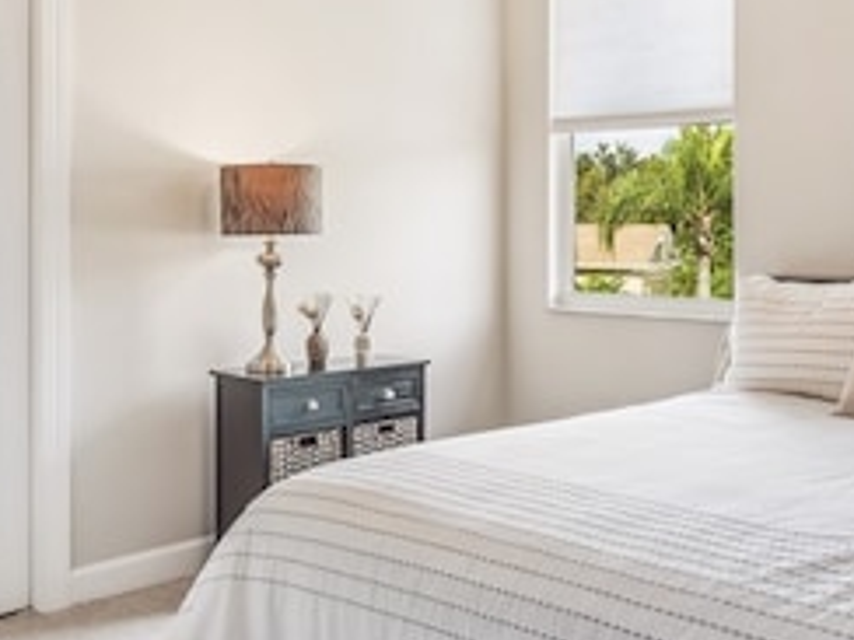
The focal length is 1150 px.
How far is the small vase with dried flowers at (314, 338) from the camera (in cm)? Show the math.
Edges: (314, 293), (314, 373)
Physical size ≈ 27.3 cm
Size in pixels = 373 - 293 = 80 px
Distance from the camera = focal length × physical size / size in pixels = 1150 × 27.3 / 80 = 392.4 cm
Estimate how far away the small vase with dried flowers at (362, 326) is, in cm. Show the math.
Edges: (366, 295), (356, 365)
Physical size ≈ 25.7 cm
Size in pixels = √((366 - 356)² + (365 - 295)²) = 71 px
Distance from the camera = focal length × physical size / size in pixels = 1150 × 25.7 / 71 = 416.3 cm
